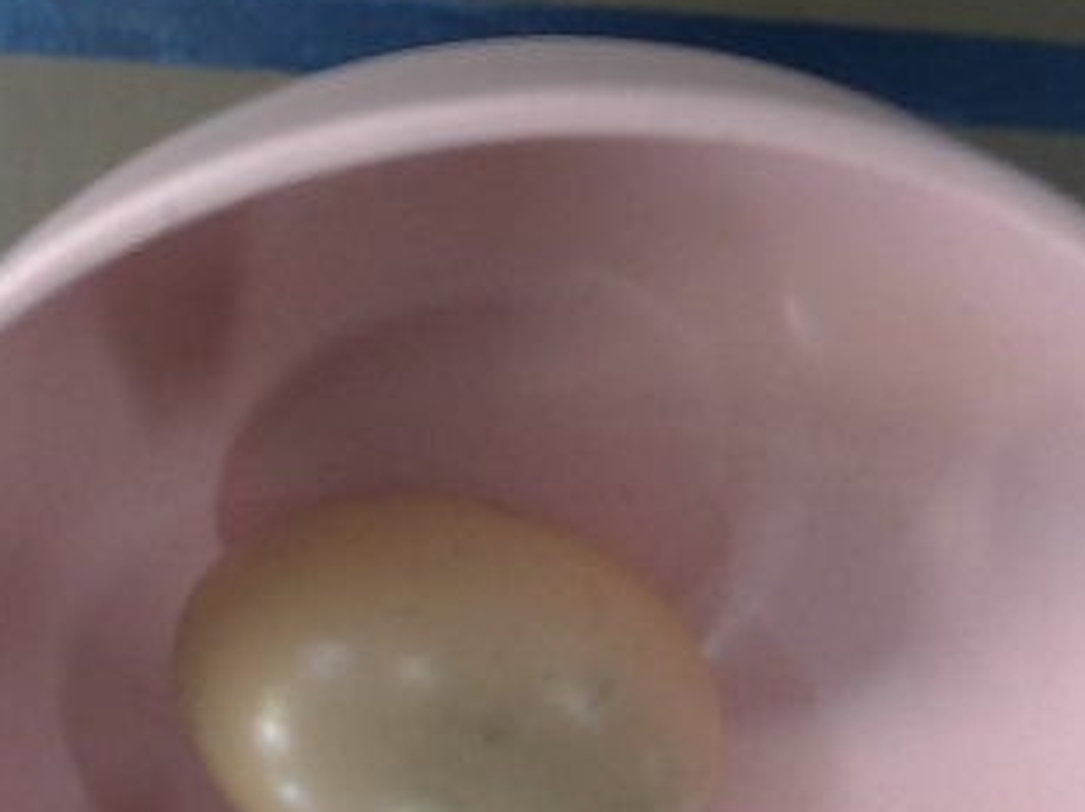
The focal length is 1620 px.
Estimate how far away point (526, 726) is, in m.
0.162
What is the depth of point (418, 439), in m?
0.177
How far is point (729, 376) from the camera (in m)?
0.172
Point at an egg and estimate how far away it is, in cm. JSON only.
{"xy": [449, 705], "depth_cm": 16.1}
